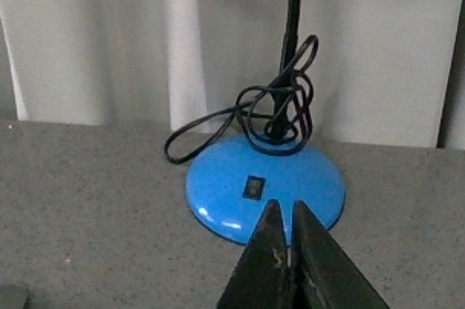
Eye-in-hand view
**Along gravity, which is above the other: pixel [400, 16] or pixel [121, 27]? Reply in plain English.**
Pixel [400, 16] is higher.

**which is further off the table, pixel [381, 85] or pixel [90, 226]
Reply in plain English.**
It's pixel [381, 85].

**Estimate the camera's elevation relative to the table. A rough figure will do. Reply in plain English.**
The camera is at 36 cm.

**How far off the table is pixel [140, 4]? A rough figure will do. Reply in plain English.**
Its height is 12 cm.

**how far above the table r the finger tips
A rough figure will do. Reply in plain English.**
I'd estimate 29 cm.

